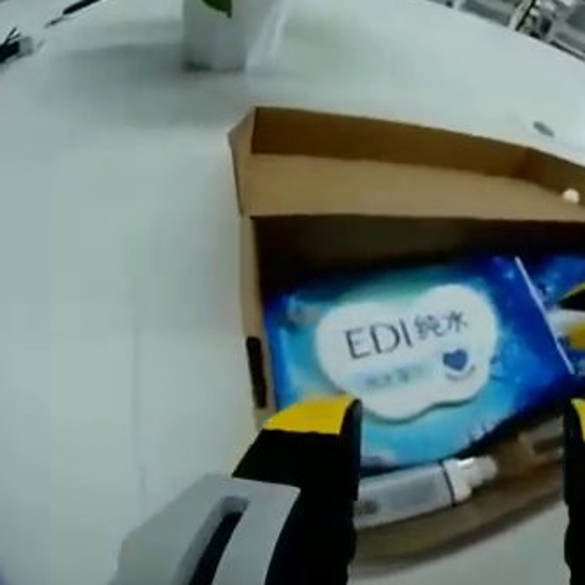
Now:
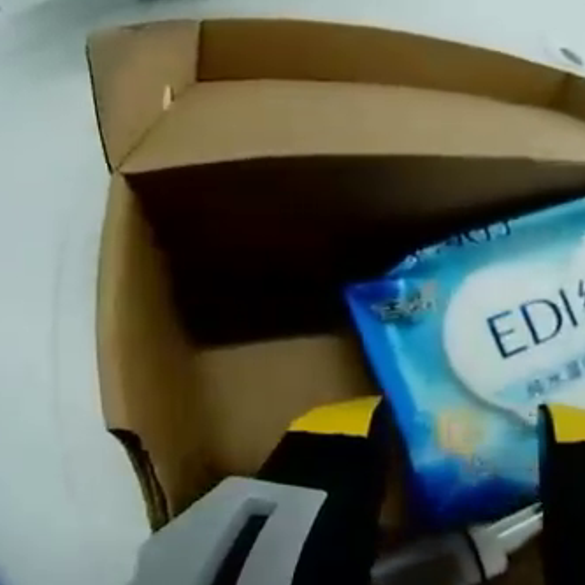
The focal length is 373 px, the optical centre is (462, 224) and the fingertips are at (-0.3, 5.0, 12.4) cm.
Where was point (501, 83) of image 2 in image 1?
[480, 160]
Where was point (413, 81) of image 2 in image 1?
[417, 160]
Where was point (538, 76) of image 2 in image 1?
[507, 153]
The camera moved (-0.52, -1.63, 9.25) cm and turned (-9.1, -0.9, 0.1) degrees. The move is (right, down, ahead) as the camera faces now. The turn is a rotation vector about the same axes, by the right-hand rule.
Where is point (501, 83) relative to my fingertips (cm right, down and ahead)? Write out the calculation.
In image 1: (480, 160)
Lens distortion: too large to triangulate
Depth by eye: about 28.4 cm
Right of the camera: about 3.2 cm
Down from the camera: about -11.3 cm
Offset = (right, down, depth) - fingertips = (3.2, -11.3, 28.4) - (-0.3, 5.0, 12.4) = (3.5, -16.3, 16.0) cm
Between the fingers? no
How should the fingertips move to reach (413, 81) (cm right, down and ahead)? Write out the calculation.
In image 1: (417, 160)
Lens distortion: too large to triangulate
Depth by eye: about 24.8 cm
Right of the camera: about -3.4 cm
Down from the camera: about -10.1 cm
Offset = (right, down, depth) - fingertips = (-3.4, -10.1, 24.8) - (-0.3, 5.0, 12.4) = (-3.1, -15.1, 12.4) cm
Between the fingers? no
